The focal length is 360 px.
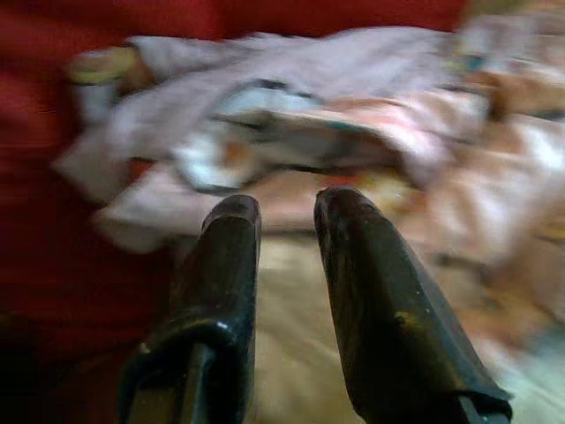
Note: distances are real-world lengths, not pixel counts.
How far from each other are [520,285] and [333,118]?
0.645 feet

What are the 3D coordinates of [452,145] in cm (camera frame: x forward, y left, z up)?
(34.0, -16.9, 6.2)

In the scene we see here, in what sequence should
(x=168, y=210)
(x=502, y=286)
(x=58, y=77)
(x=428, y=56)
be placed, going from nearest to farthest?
(x=502, y=286)
(x=168, y=210)
(x=58, y=77)
(x=428, y=56)

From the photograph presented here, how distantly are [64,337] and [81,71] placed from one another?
0.62 metres

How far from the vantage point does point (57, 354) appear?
80.1cm

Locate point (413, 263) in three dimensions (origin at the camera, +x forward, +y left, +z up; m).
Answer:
(0.063, -0.024, -0.010)

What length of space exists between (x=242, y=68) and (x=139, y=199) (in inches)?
8.02

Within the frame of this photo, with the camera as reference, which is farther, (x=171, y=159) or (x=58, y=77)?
(x=58, y=77)

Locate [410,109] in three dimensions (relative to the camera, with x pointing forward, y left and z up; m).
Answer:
(0.335, -0.127, 0.094)

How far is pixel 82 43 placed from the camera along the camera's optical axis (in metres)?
0.38

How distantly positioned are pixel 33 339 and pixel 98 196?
1.751ft

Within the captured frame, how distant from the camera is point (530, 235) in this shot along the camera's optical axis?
10.37 inches

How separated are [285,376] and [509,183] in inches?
9.37

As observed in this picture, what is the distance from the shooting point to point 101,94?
397 millimetres

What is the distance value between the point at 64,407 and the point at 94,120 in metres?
0.72

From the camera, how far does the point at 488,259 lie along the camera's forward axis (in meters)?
0.27

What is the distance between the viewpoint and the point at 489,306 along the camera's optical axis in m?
0.26

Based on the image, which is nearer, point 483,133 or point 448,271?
point 448,271

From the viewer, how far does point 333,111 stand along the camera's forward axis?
0.34m

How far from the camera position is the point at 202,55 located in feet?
1.40

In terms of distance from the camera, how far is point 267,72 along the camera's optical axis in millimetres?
409

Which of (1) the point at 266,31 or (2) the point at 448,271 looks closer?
(2) the point at 448,271

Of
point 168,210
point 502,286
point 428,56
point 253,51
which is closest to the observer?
point 502,286
